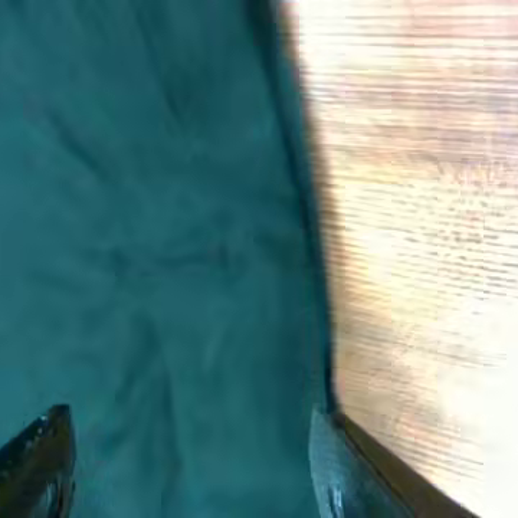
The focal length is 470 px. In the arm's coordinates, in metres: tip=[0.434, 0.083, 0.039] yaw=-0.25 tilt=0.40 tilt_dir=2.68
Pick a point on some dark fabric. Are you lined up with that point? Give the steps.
Dark fabric: at (32, 249)
Where the gripper would land: (265, 326)
Error right in the picture ≈ -0.083 m
Error up in the picture ≈ 0.012 m
Picture right, in the arm's axes = (cos(yaw), sin(yaw)) = (cos(-0.25), sin(-0.25)) = (0.969, -0.247)
Picture up, in the arm's axes = (-sin(yaw), cos(yaw)) = (0.247, 0.969)
Move = error right × picture right + error up × picture up = -0.083 × (0.969, -0.247) + 0.012 × (0.247, 0.969) = (-0.077, 0.032) m
Target = tip + move = (0.434, 0.083) + (-0.077, 0.032) = (0.357, 0.115) m
Length of the move = √((-0.077)² + 0.032²) = 0.083 m
Lined up (within 0.02 m)? 0.083 ≥ 0.02, so no
